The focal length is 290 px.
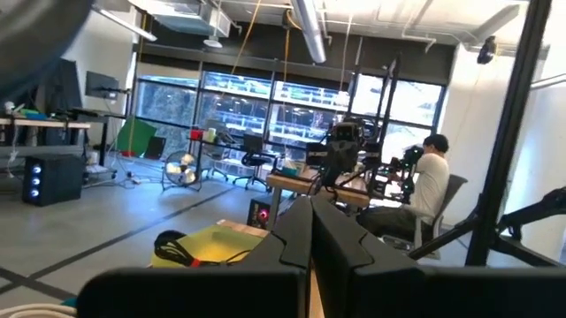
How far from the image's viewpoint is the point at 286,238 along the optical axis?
0.07 m

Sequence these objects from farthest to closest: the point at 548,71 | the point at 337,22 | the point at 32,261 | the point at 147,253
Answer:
1. the point at 337,22
2. the point at 548,71
3. the point at 147,253
4. the point at 32,261

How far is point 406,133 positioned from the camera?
16.037 ft

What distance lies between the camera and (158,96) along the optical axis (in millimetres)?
5550

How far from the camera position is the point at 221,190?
4.96 meters

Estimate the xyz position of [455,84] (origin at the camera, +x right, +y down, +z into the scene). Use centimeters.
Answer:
(270.2, -123.4, 451.4)

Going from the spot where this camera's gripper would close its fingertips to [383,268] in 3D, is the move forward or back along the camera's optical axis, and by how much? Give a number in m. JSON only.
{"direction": "back", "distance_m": 0.053}

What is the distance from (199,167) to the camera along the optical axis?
4.99 metres

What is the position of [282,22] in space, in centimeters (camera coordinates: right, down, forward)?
(-4.1, -243.6, 498.2)

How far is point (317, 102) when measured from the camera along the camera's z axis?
5.05 meters

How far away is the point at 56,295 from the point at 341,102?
4.44m

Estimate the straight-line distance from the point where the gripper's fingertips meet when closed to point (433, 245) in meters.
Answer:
0.77

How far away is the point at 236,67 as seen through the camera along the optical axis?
531.1cm

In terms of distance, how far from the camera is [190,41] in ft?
17.83

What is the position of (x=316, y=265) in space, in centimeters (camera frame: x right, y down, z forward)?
(1.0, 3.3, 9.0)

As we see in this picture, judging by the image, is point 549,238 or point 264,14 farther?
point 264,14

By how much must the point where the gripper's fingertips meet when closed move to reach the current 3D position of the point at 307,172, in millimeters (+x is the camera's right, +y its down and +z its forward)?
(178, 72, 2308)

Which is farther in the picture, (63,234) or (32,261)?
(63,234)

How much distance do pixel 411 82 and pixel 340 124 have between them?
474.5 cm

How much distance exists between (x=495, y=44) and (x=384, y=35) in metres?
1.62

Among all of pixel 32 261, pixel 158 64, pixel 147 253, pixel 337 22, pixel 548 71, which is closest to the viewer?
pixel 32 261

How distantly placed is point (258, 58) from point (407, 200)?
3932 mm

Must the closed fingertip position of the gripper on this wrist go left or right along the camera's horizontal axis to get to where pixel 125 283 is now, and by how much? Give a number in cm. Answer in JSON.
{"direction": "left", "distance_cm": 3.0}

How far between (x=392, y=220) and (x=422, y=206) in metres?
0.36

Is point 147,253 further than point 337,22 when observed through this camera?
No

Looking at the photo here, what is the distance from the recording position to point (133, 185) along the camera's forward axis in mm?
4283

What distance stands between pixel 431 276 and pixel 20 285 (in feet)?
8.26
